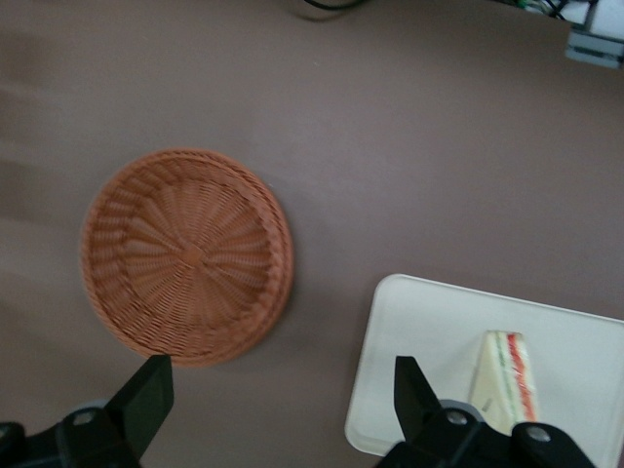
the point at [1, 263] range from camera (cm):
58
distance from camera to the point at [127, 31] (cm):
55
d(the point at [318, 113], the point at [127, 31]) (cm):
31
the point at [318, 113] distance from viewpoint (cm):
54
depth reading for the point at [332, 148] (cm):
54
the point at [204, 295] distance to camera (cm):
54
